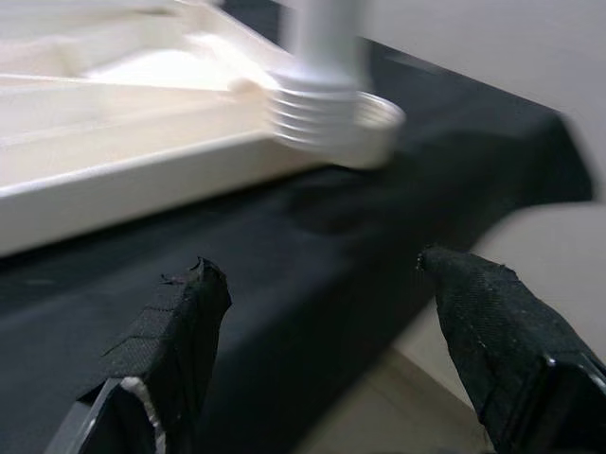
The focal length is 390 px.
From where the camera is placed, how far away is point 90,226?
18.7cm

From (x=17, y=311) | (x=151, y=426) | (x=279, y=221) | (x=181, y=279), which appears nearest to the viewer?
(x=151, y=426)

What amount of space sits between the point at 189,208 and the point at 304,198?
6.7 cm

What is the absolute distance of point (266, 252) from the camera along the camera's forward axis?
19.8 centimetres

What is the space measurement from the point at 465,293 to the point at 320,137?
123mm

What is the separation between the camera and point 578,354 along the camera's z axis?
0.06 metres

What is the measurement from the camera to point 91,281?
171mm

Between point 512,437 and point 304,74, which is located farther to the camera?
point 304,74

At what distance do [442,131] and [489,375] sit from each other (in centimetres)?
28.2

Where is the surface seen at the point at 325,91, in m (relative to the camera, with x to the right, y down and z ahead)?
(0.008, -0.062, 0.173)

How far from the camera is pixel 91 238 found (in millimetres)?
189

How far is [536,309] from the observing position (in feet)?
0.23

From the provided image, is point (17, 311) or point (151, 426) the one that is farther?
point (17, 311)

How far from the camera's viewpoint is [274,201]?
0.23 meters

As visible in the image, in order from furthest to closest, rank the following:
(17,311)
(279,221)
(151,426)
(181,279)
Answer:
1. (279,221)
2. (17,311)
3. (181,279)
4. (151,426)

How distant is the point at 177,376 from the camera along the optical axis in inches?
2.71

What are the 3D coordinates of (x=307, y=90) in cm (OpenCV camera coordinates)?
(0.0, -6.2, 17.3)

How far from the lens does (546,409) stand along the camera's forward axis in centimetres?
6.2

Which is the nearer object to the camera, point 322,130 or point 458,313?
point 458,313

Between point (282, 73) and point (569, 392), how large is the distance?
0.16m

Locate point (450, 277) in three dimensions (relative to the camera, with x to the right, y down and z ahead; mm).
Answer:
(34, 12, 91)
